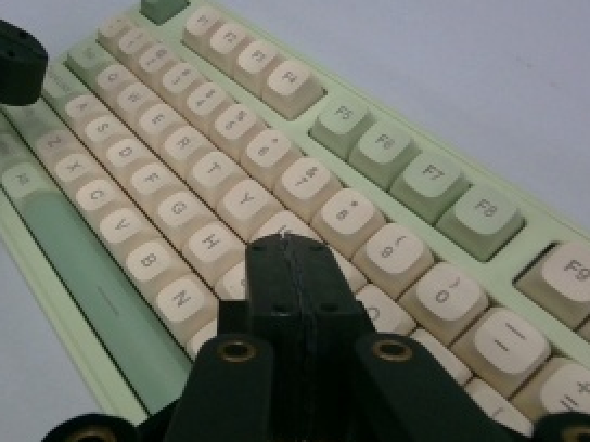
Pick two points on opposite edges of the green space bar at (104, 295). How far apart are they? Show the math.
Physical size: about 1.7 cm
Edge pixels: (83, 310), (129, 280)
Size in pixels = sqrt((129 - 83)^2 + (310 - 280)^2) = 55 px
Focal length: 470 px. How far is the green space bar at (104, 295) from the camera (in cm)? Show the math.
Distance from the camera = focal length * physical size / size in pixels = 470 * 1.7 / 55 = 14.5 cm
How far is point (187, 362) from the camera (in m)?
0.141
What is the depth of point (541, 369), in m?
0.120
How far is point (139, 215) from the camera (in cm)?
17.1
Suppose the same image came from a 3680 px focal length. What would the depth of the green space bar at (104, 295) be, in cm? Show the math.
Distance from the camera = focal length * physical size / size in pixels = 3680 * 1.7 / 55 = 113.7 cm
